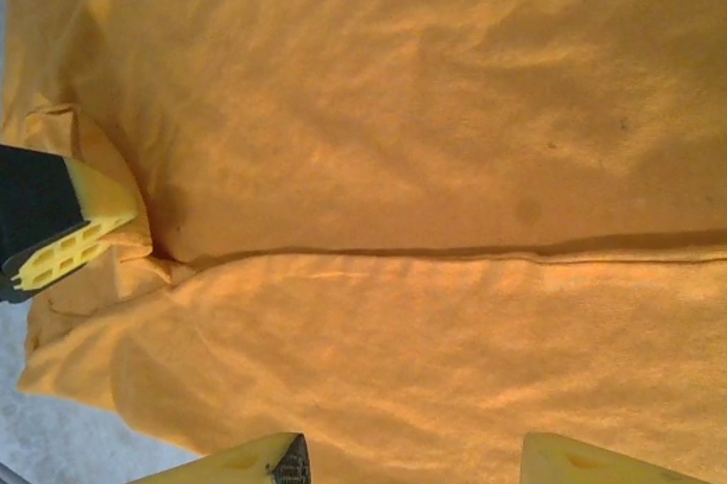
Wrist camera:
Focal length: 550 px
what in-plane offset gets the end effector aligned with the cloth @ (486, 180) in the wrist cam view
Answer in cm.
2.6 centimetres to the right / 1.2 centimetres up

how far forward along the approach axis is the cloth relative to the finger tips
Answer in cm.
11.4 centimetres

